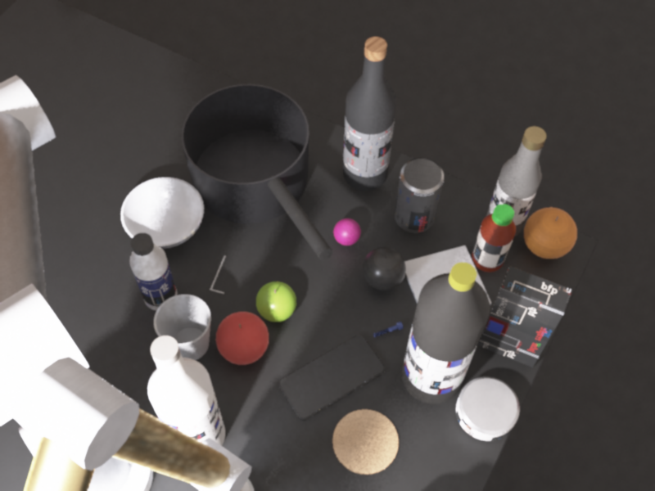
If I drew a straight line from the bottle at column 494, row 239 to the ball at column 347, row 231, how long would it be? 0.7 ft
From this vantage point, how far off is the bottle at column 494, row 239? 4.0 ft
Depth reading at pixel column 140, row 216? 4.4 ft
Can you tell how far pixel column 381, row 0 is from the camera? 9.6 ft
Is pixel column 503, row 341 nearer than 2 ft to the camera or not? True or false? false
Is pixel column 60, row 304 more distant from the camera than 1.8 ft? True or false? true
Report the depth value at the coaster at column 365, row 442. 3.8 ft
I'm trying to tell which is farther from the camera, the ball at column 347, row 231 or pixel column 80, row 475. the ball at column 347, row 231
